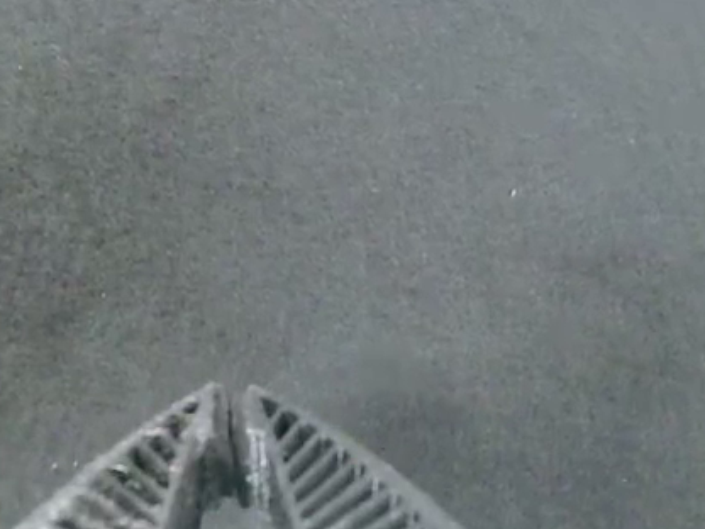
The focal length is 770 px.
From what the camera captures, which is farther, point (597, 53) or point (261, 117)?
point (597, 53)

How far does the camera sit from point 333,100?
0.23 meters

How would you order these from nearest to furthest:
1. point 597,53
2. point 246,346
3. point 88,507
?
point 88,507 → point 246,346 → point 597,53

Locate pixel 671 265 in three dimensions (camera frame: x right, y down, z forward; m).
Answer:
(0.090, 0.001, 0.226)

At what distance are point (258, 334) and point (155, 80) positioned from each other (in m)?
0.08

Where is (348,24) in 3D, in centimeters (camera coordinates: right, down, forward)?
(-0.2, -7.3, 24.1)

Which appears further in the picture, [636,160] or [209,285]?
[636,160]

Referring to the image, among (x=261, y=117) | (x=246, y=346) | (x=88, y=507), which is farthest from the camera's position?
(x=261, y=117)

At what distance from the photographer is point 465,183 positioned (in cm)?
22.4

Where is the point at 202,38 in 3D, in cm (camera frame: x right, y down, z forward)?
(-4.4, -6.6, 22.7)

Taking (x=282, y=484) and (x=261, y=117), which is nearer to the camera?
(x=282, y=484)

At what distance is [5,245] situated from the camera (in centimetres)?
18.6

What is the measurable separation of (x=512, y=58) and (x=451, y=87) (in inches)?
0.97

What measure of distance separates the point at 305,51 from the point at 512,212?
0.253 ft

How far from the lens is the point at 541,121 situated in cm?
24.0

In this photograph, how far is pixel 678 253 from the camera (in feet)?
0.75

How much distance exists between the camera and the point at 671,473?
198 mm

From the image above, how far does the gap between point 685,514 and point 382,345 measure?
3.34 inches

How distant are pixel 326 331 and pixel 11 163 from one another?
93mm

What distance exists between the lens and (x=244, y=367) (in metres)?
0.18

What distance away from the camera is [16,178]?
0.637 ft

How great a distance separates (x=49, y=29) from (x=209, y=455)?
15.1cm

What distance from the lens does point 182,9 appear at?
0.754 ft
